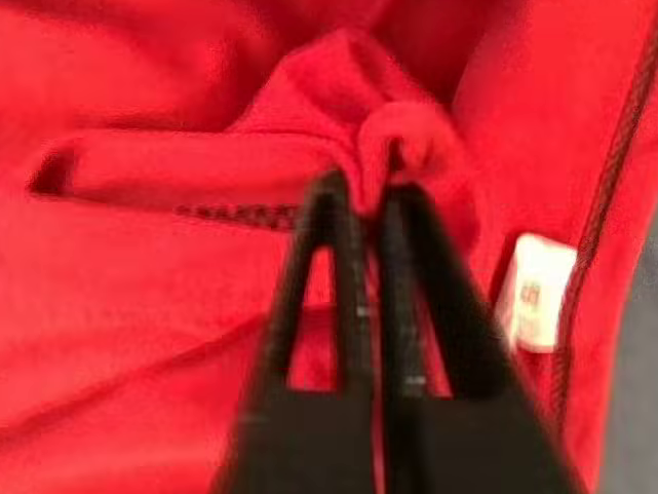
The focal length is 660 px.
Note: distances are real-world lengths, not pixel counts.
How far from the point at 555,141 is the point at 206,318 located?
80 millimetres

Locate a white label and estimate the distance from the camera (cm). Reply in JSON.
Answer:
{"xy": [536, 294], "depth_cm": 15.3}

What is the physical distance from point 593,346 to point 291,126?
0.086m

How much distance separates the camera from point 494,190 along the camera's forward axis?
0.457ft

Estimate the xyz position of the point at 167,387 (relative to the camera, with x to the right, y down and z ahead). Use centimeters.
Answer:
(-3.6, 3.1, 14.9)

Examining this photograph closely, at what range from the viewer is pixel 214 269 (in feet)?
0.449

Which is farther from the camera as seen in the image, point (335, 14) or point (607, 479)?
point (607, 479)

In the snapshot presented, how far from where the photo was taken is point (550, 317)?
0.154 meters

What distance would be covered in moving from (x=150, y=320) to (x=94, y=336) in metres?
0.013

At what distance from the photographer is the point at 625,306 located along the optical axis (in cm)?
15.9

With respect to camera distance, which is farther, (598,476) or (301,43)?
(598,476)

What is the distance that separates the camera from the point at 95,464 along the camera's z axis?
0.495ft

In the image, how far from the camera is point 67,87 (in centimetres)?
12.8

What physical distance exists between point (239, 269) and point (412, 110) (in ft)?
0.153

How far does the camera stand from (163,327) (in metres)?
0.139

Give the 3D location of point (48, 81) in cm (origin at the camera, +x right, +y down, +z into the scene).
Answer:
(-5.5, -3.3, 12.7)

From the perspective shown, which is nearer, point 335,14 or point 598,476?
point 335,14

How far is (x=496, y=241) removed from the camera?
145 mm
